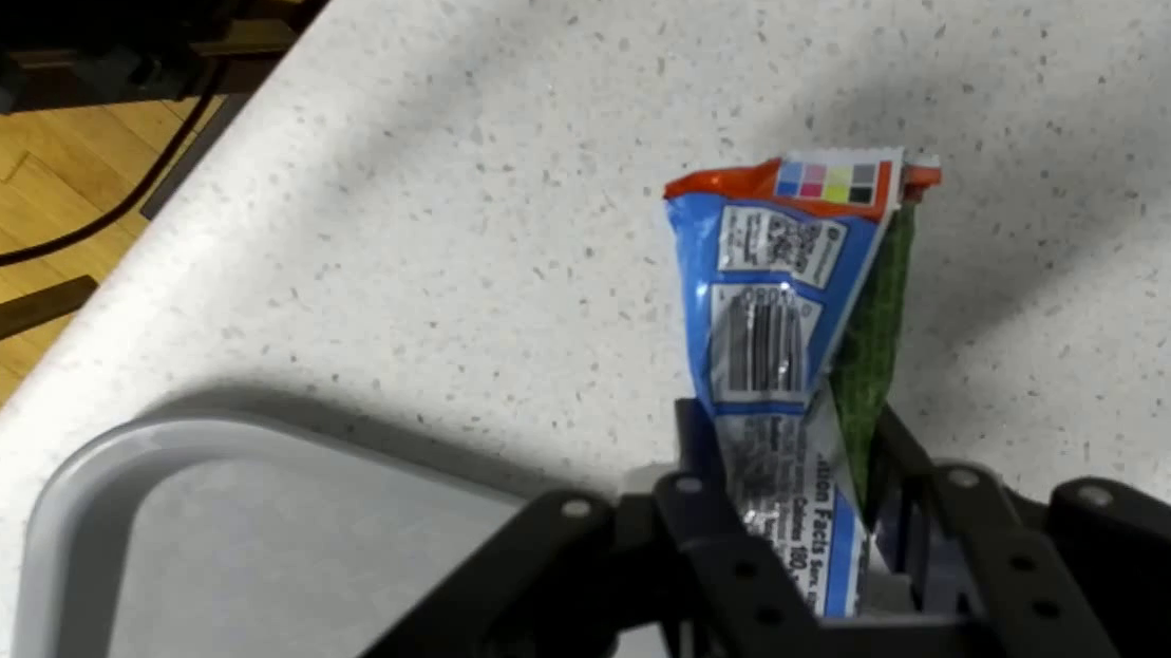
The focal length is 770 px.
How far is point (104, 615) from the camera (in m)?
0.236
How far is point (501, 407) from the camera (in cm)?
22.2
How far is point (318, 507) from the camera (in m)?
0.228
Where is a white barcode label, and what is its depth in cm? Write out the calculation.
Position in the image: (768, 242)
Opposite edges: (719, 235), (838, 255)
Size in the image = sqrt((838 - 719)^2 + (255 - 235)^2) = 121 px
Real size ≈ 2.2 cm
Depth = focal length * real size / size in the image = 770 * 2.2 / 121 = 14.0 cm
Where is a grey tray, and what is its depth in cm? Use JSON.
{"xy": [238, 543], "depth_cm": 23.2}
